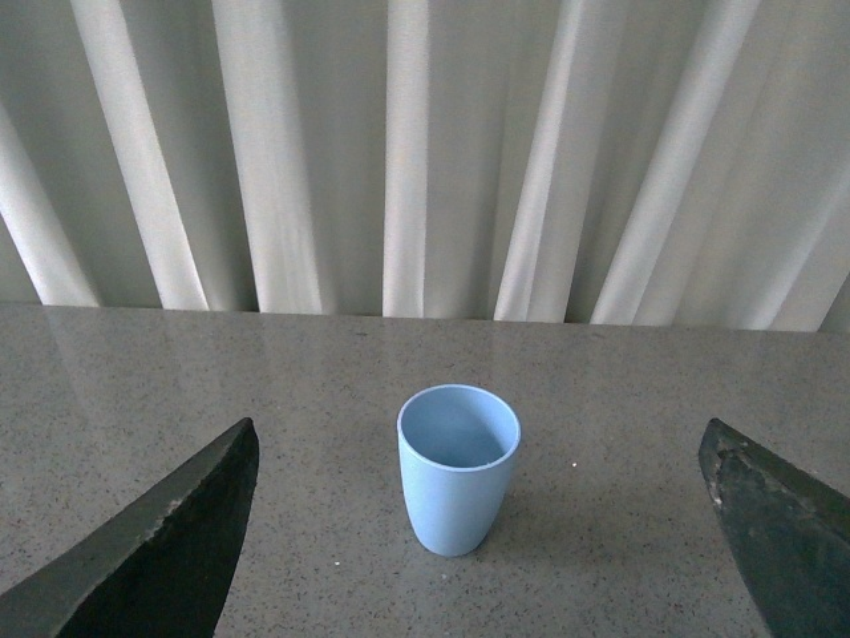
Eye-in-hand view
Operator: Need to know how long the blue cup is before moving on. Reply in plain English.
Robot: About 11.8 centimeters, I think.
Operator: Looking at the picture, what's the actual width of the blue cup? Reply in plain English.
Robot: Looks like 7.0 centimeters.
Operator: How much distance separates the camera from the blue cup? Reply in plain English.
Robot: The camera is 39.1 centimeters from the blue cup.
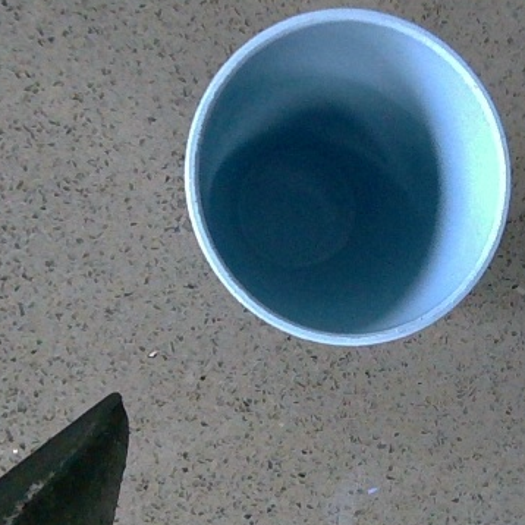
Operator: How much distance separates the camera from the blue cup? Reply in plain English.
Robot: The camera is 24.4 centimeters from the blue cup.
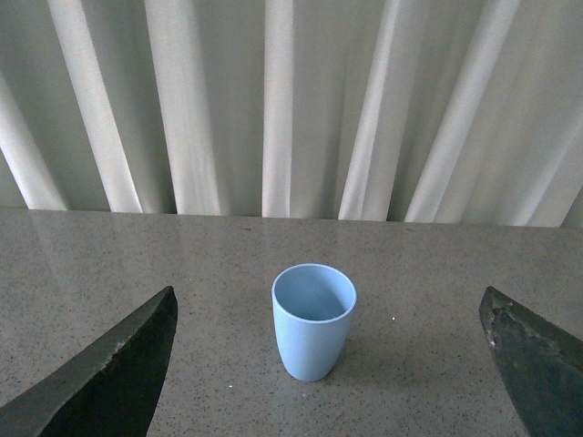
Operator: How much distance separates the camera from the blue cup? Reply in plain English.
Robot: The camera is 39.0 centimeters from the blue cup.
